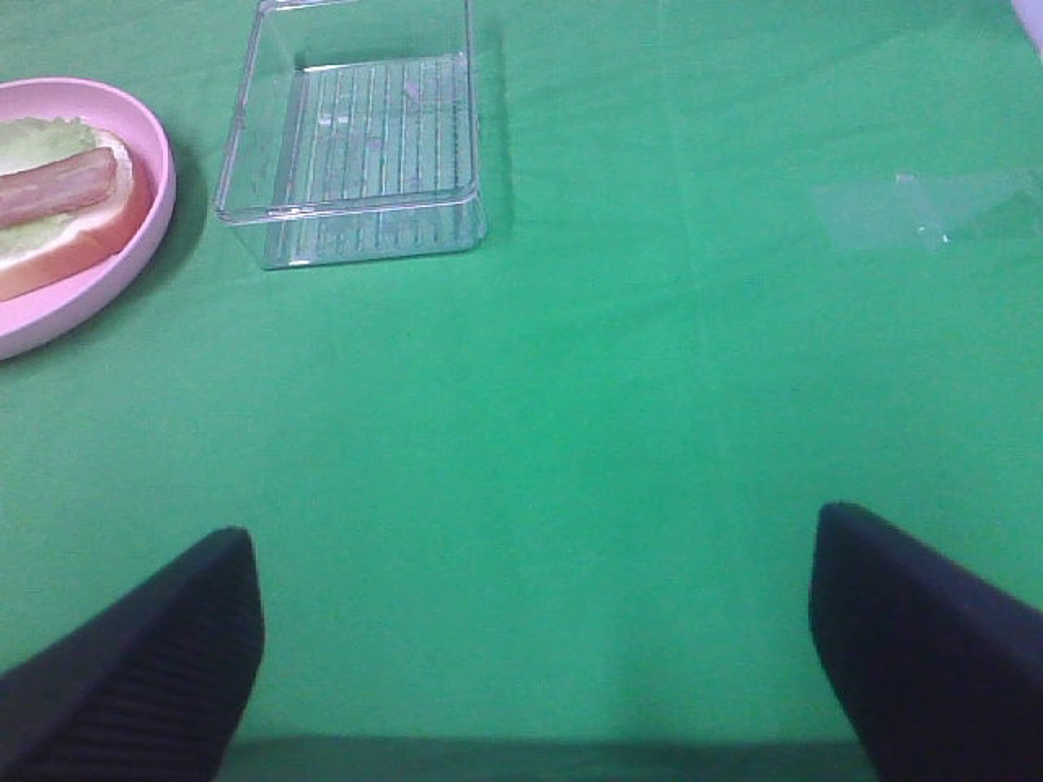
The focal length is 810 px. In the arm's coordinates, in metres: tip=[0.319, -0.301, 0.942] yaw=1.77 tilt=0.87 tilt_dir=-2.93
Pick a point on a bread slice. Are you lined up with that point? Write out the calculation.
Bread slice: pixel (100, 228)
Spot straight below the gripper: (519, 718)
Error right in the image ≈ -0.223 m
Error up in the image ≈ 0.244 m
Image right, in the arm's axes = (cos(yaw), sin(yaw)) = (cos(1.77), sin(1.77)) = (-0.198, 0.980)
Image up, in the arm's axes = (-sin(yaw), cos(yaw)) = (-0.980, -0.198)
Move = error right · image right + error up · image up = -0.223 · (-0.198, 0.980) + 0.244 · (-0.980, -0.198) = (-0.195, -0.267) m
New position = tip + move = (0.319, -0.301) + (-0.195, -0.267) = (0.124, -0.568) m
Distance to move = √((-0.195)² + (-0.267)²) = 0.331 m
Lined up (within 0.02 m)? 0.331 ≥ 0.02, so no
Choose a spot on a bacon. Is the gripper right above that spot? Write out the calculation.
Bacon: pixel (74, 183)
Spot straight below the gripper: (519, 718)
Error right in the image ≈ -0.240 m
Error up in the image ≈ 0.271 m
Image right, in the arm's axes = (cos(yaw), sin(yaw)) = (cos(1.77), sin(1.77)) = (-0.198, 0.980)
Image up, in the arm's axes = (-sin(yaw), cos(yaw)) = (-0.980, -0.198)
Move = error right · image right + error up · image up = -0.240 · (-0.198, 0.980) + 0.271 · (-0.980, -0.198) = (-0.218, -0.289) m
New position = tip + move = (0.319, -0.301) + (-0.218, -0.289) = (0.101, -0.590) m
Distance to move = √((-0.218)² + (-0.289)²) = 0.362 m
Lined up (within 0.02 m)? 0.362 ≥ 0.02, so no
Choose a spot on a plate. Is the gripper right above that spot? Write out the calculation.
Plate: pixel (41, 313)
Spot straight below the gripper: (519, 718)
Error right in the image ≈ -0.231 m
Error up in the image ≈ 0.183 m
Image right, in the arm's axes = (cos(yaw), sin(yaw)) = (cos(1.77), sin(1.77)) = (-0.198, 0.980)
Image up, in the arm's axes = (-sin(yaw), cos(yaw)) = (-0.980, -0.198)
Move = error right · image right + error up · image up = -0.231 · (-0.198, 0.980) + 0.183 · (-0.980, -0.198) = (-0.134, -0.263) m
New position = tip + move = (0.319, -0.301) + (-0.134, -0.263) = (0.185, -0.564) m
Distance to move = √((-0.134)² + (-0.263)²) = 0.295 m
Lined up (within 0.02 m)? 0.295 ≥ 0.02, so no
